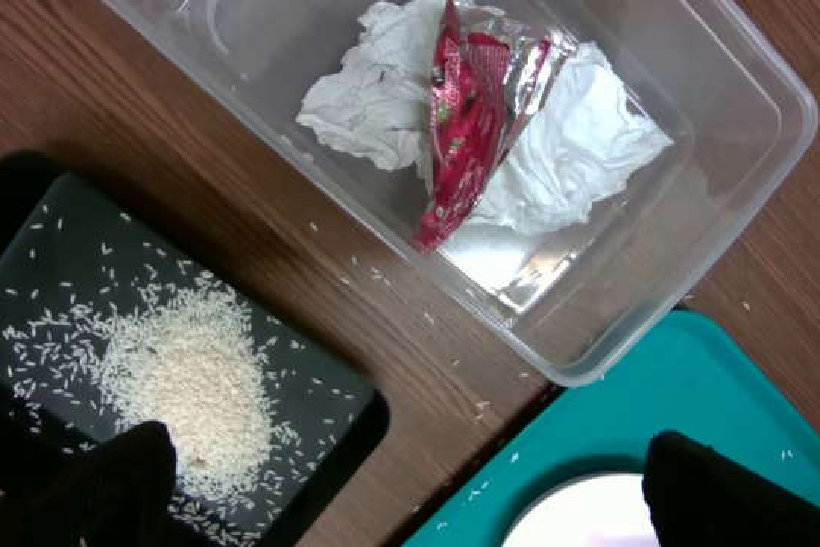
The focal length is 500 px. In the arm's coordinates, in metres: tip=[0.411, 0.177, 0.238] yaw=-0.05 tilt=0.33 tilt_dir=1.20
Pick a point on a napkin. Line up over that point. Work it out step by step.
Napkin: at (577, 167)
Where the gripper would land: (372, 272)
Offset right in the picture ≈ 0.128 m
Offset up in the picture ≈ 0.069 m
Picture right, in the arm's axes = (cos(yaw), sin(yaw)) = (cos(-0.05), sin(-0.05)) = (0.999, -0.050)
Picture up, in the arm's axes = (-sin(yaw), cos(yaw)) = (0.050, 0.999)
Move = offset right * picture right + offset up * picture up = 0.128 * (0.999, -0.050) + 0.069 * (0.050, 0.999) = (0.131, 0.063) m
Target = tip + move = (0.411, 0.177) + (0.131, 0.063) = (0.542, 0.240) m
Length of the move = sqrt(0.131^2 + 0.063^2) = 0.145 m
Lined up to begin with (within 0.02 m)? 0.145 >= 0.02, so no
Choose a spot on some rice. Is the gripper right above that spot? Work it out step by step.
Rice: at (184, 379)
Where the gripper would land: (372, 272)
Offset right in the picture ≈ -0.127 m
Offset up in the picture ≈ -0.071 m
Picture right, in the arm's axes = (cos(yaw), sin(yaw)) = (cos(-0.05), sin(-0.05)) = (0.999, -0.050)
Picture up, in the arm's axes = (-sin(yaw), cos(yaw)) = (0.050, 0.999)
Move = offset right * picture right + offset up * picture up = -0.127 * (0.999, -0.050) + (-0.071) * (0.050, 0.999) = (-0.130, -0.065) m
Target = tip + move = (0.411, 0.177) + (-0.130, -0.065) = (0.281, 0.112) m
Length of the move = sqrt((-0.130)^2 + (-0.065)^2) = 0.145 m
Lined up (within 0.02 m)? 0.145 >= 0.02, so no
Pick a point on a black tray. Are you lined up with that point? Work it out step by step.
Black tray: at (328, 403)
Where the gripper would land: (372, 272)
Offset right in the picture ≈ -0.030 m
Offset up in the picture ≈ -0.092 m
Picture right, in the arm's axes = (cos(yaw), sin(yaw)) = (cos(-0.05), sin(-0.05)) = (0.999, -0.050)
Picture up, in the arm's axes = (-sin(yaw), cos(yaw)) = (0.050, 0.999)
Move = offset right * picture right + offset up * picture up = -0.030 * (0.999, -0.050) + (-0.092) * (0.050, 0.999) = (-0.035, -0.090) m
Target = tip + move = (0.411, 0.177) + (-0.035, -0.090) = (0.376, 0.087) m
Length of the move = sqrt((-0.035)^2 + (-0.090)^2) = 0.097 m
Lined up (within 0.02 m)? 0.097 >= 0.02, so no
